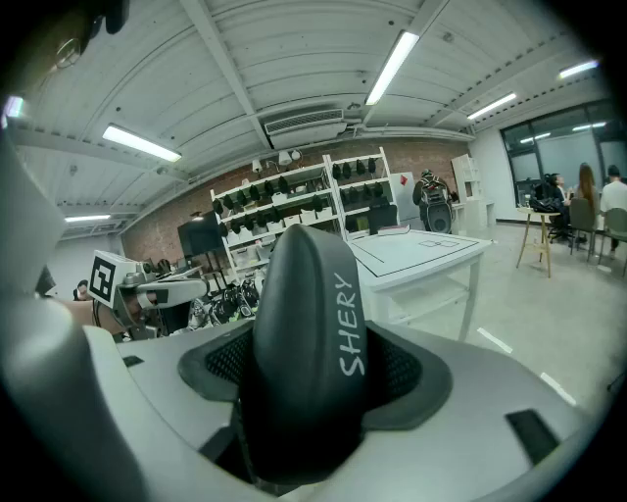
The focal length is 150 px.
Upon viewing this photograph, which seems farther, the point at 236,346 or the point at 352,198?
the point at 352,198

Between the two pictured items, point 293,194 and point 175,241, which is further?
point 175,241

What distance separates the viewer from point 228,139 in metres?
2.097

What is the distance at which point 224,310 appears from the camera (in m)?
1.562

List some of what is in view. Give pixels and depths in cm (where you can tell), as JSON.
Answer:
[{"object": "black oblong case", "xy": [305, 344]}, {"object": "table", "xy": [416, 258], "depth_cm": 49.5}]

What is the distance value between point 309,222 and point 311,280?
2329 millimetres

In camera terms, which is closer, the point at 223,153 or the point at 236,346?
the point at 236,346

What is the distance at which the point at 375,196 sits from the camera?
2.216 metres

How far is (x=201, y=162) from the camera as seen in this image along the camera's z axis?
240.1 cm

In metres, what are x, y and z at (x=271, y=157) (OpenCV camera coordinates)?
(-0.829, -1.847, 2.653)

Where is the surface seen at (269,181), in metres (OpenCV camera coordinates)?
(-0.674, -1.050, 2.153)

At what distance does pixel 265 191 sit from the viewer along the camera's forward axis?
7.732 feet

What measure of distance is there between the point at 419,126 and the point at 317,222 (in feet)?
11.019

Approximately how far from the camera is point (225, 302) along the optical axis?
65.94 inches

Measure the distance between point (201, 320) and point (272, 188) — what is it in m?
2.280

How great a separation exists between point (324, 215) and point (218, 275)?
251.8 centimetres

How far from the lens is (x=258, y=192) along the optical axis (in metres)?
2.160

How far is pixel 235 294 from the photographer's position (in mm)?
1853
